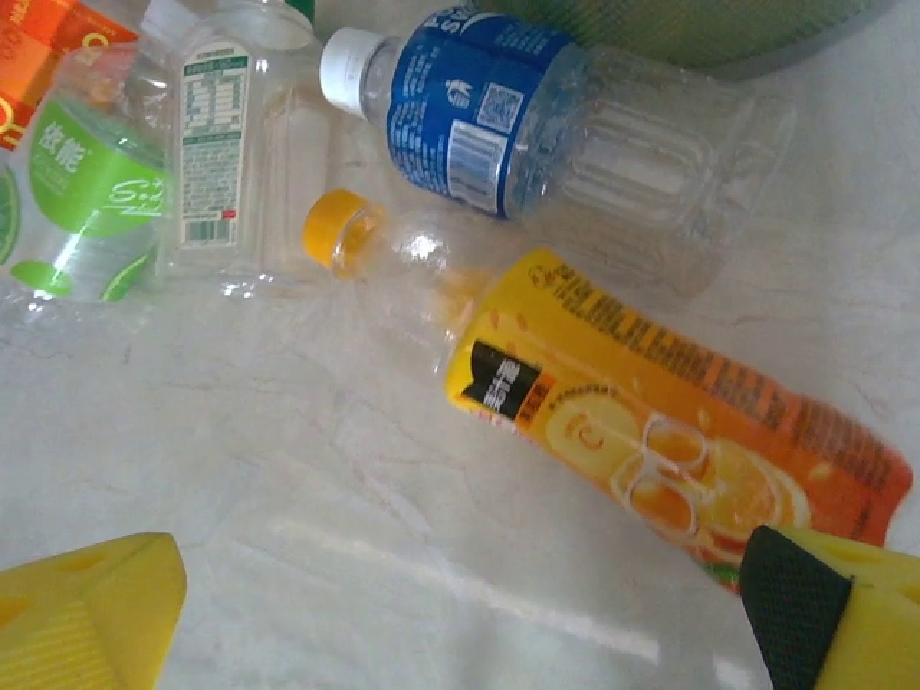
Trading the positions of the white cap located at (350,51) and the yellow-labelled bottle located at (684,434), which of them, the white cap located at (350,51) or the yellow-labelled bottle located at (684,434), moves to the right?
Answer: The white cap
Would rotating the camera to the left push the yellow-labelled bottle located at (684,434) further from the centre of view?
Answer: Yes
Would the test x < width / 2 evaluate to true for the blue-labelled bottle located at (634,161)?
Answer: No
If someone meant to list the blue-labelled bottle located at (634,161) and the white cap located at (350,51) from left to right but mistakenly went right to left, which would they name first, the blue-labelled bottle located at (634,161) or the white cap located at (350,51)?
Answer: The blue-labelled bottle
